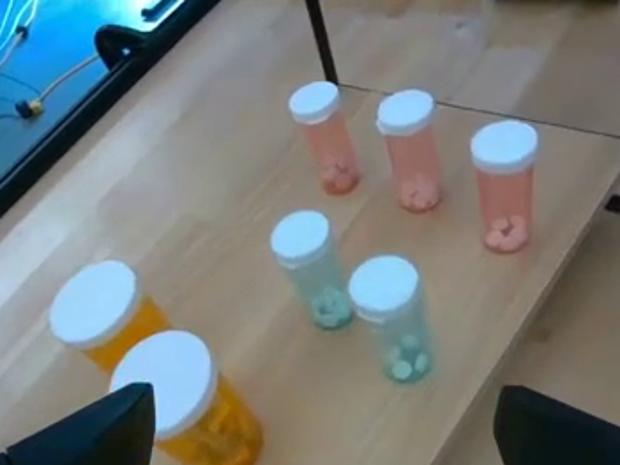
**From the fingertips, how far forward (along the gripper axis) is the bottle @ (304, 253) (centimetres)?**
13.9

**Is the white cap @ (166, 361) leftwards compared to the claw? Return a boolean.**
true

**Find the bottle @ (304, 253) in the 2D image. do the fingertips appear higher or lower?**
lower

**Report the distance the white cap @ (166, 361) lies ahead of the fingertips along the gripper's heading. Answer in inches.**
4.3

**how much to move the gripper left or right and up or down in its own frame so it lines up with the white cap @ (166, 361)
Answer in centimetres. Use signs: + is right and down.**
(-5.2, 3.7)

